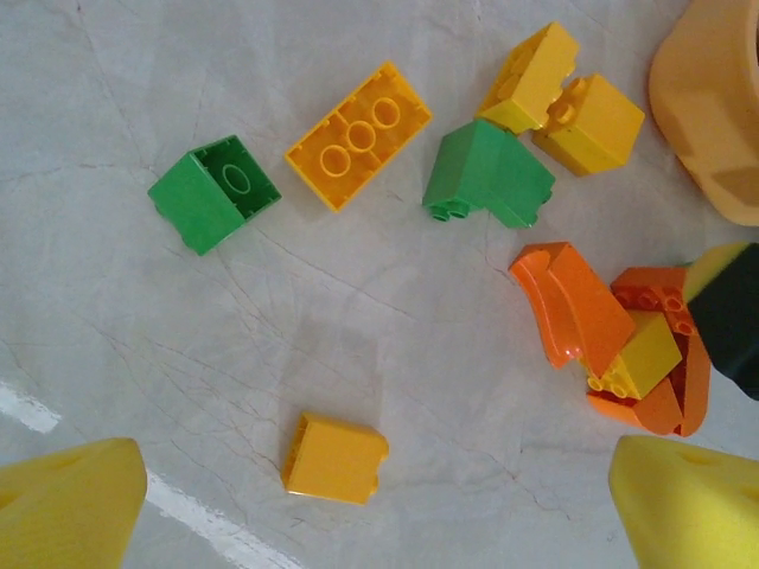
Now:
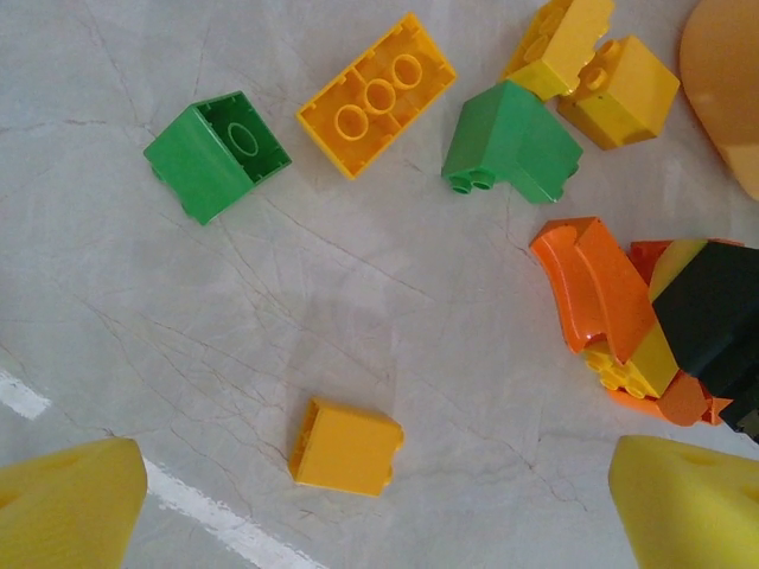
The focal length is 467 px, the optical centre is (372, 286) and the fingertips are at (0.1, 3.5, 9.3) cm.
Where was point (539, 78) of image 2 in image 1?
[510, 115]
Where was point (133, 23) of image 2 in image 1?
[139, 76]
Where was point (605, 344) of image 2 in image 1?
[582, 359]
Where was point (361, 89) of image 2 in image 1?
[343, 130]
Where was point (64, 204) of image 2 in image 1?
[77, 239]
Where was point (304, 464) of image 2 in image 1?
[294, 474]
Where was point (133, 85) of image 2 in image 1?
[139, 132]
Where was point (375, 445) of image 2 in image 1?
[361, 456]
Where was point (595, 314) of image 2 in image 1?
[572, 332]
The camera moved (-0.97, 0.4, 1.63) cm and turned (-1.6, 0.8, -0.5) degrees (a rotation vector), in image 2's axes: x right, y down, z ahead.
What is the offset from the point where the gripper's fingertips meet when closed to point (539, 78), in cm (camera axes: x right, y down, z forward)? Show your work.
Match in image 1: (510, 115)
Lens distortion: small
Corrected for the turn = (510, 115) rotated by (1.6, -0.8, 0.5) degrees = (506, 102)
Shift in x = 506 - 539 = -33 px
Pixels from centre = 506 - 372 = 134 px
Depth = (focal length * move right - pixels from centre * move ahead) / shift = (467 * (-0.97) - 134 * 1.63) / (-33) = (-452.99 - 218.42) / (-33) = -671.41 / (-33) = 20.3 cm
Right of the camera = (x - centre x) * depth / focal length = (539 - 372) * 20.3 / 467 = 7.3 cm
Down from the camera = (y - centre y) * depth / focal length = (78 - 286) * 20.3 / 467 = -9.0 cm
From the fingertips = (right, down, depth) - fingertips = (7.3, -9.0, 20.3) - (0.1, 3.5, 9.3) = (7.2, -12.5, 11.0) cm
Would closing now pinch that exact spot? no
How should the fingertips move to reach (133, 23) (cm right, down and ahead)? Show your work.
Match in image 1: (139, 76)
Lens distortion: small
Corrected for the turn = (139, 76) rotated by (1.6, -0.8, 0.5) degrees = (130, 56)
Shift in y = 56 - 23 = 33 px
Pixels from centre = 56 - 286 = -230 px
Depth = (focal length * move down - pixels from centre * move ahead) / shift = (467 * 0.4 - (-230) * 1.63) / 33 = (186.8 - (-374.9)) / 33 = 561.7 / 33 = 17.0 cm
Right of the camera ~ -8.8 cm
Down from the camera ~ -9.7 cm
From the fingertips = (right, down, depth) - fingertips = (-8.8, -9.7, 17.0) - (0.1, 3.5, 9.3) = (-8.9, -13.2, 7.7) cm
Would closing now pinch that exact spot? no
